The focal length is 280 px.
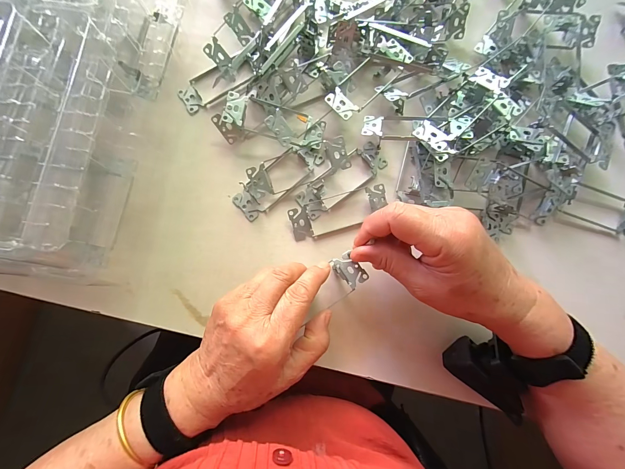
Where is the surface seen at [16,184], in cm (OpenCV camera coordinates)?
(-22.9, -3.9, 21.8)

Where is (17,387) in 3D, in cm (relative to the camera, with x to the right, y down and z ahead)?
(-98.1, 51.0, 93.7)

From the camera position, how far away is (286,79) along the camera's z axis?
0.983 ft

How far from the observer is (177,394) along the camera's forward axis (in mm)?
227

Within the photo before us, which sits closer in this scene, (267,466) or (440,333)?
(267,466)

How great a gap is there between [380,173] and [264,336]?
0.210 metres

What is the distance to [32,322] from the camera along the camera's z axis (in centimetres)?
96.1

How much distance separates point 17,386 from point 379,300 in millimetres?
1306

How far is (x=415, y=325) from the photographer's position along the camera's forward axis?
11.24 inches

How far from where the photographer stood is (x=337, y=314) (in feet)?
0.952

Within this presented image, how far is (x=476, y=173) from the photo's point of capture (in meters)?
0.286

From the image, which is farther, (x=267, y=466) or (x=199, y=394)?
(x=199, y=394)

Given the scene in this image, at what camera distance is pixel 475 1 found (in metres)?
0.342

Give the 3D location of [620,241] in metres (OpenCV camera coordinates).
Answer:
(0.328, 0.007, 0.300)

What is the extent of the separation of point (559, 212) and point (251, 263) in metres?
0.333

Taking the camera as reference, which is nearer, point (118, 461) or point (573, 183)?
point (118, 461)

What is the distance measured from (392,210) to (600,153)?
254mm

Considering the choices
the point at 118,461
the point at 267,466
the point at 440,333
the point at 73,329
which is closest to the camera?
the point at 267,466

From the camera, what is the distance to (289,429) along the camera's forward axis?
0.824ft

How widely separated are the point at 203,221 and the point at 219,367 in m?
0.151

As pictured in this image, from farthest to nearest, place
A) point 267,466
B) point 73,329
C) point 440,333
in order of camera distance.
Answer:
point 73,329 > point 440,333 > point 267,466

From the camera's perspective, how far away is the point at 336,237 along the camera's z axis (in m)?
0.300

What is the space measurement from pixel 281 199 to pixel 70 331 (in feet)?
4.009
